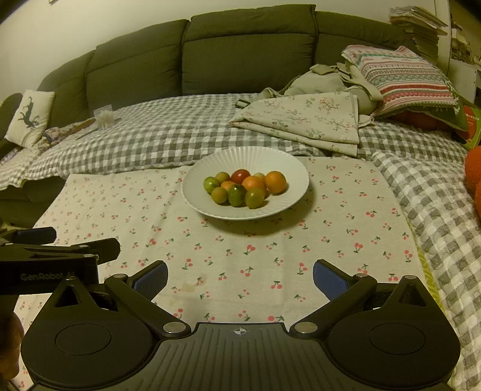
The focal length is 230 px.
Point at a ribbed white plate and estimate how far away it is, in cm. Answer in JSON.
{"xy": [256, 159], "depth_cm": 43.8}
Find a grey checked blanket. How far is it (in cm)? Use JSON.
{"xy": [431, 194], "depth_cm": 26.2}
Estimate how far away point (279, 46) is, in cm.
72.4
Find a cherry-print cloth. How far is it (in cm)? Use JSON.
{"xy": [231, 270], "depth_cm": 28.4}
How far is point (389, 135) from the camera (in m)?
0.448
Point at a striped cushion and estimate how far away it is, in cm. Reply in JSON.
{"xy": [406, 80], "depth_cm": 41.7}
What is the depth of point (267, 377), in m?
0.039
